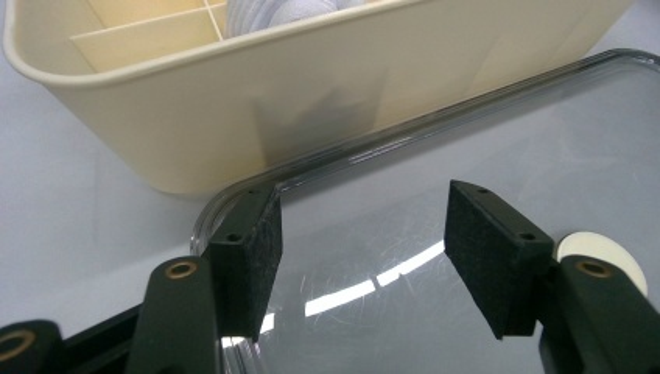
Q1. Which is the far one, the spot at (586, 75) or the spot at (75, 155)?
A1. the spot at (586, 75)

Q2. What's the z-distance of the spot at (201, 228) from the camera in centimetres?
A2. 14.8cm

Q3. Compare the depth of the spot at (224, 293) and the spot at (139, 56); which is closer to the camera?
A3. the spot at (224, 293)

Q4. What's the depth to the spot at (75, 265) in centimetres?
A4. 14.0cm

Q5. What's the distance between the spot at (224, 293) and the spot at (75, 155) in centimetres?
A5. 14.5cm

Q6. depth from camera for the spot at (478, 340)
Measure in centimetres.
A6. 12.9cm

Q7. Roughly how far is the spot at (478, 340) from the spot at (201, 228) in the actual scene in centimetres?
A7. 12.2cm

